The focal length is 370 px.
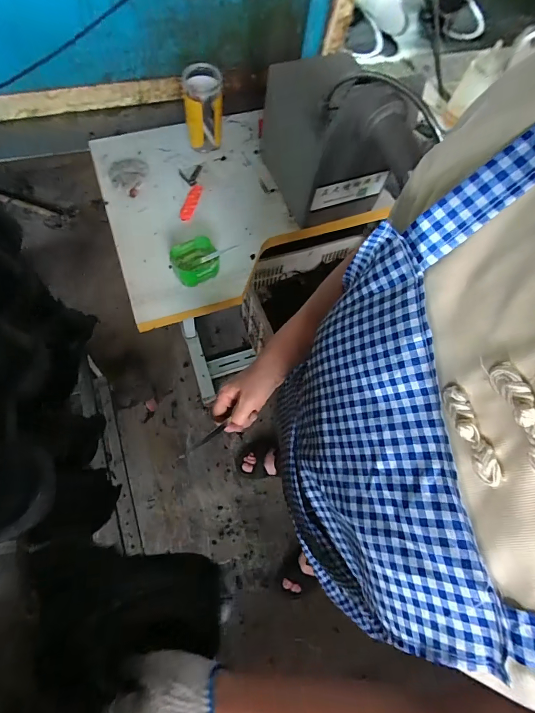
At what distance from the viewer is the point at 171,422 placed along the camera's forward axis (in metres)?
1.48

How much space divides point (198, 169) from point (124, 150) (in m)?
0.21

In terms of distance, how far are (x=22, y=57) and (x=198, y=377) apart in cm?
120.9

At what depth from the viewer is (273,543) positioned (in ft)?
4.50

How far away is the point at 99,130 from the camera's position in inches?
42.61

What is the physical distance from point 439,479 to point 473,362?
0.07 metres

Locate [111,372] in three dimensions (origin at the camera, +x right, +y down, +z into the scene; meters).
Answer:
(-0.637, 0.062, 1.457)

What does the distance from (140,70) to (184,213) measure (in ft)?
1.75

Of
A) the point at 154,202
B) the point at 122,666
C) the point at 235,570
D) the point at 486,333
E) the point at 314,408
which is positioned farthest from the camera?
the point at 235,570

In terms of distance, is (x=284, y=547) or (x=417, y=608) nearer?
(x=417, y=608)

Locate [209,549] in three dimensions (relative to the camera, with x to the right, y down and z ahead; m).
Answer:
(-0.209, 0.667, 1.294)

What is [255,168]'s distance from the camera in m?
0.95

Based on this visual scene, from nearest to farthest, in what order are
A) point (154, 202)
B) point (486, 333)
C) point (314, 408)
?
point (486, 333)
point (314, 408)
point (154, 202)

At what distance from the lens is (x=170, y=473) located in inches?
55.07

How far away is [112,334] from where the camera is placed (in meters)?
1.54

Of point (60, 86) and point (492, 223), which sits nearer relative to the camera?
point (492, 223)

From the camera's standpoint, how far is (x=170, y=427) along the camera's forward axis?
4.824 ft

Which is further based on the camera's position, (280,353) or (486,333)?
(280,353)

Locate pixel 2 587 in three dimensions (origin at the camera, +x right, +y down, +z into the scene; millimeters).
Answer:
(-249, 214, 335)

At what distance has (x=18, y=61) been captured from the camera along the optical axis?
1098 mm

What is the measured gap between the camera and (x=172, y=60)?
101.2 cm

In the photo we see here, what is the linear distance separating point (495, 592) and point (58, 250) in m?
2.03

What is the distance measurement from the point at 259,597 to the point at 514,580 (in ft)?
4.34
